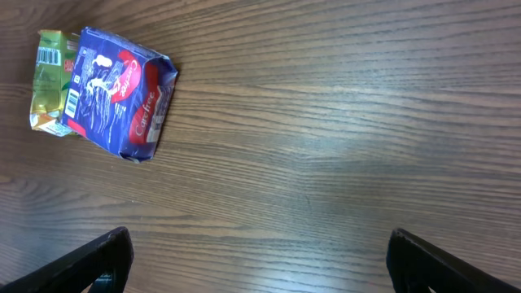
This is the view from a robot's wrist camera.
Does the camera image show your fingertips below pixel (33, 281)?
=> no
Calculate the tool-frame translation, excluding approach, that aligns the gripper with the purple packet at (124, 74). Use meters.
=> left by 0.148 meters; up by 0.022 meters
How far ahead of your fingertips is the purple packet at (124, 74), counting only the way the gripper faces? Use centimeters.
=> approximately 22.1 centimeters
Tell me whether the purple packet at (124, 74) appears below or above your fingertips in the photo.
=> above
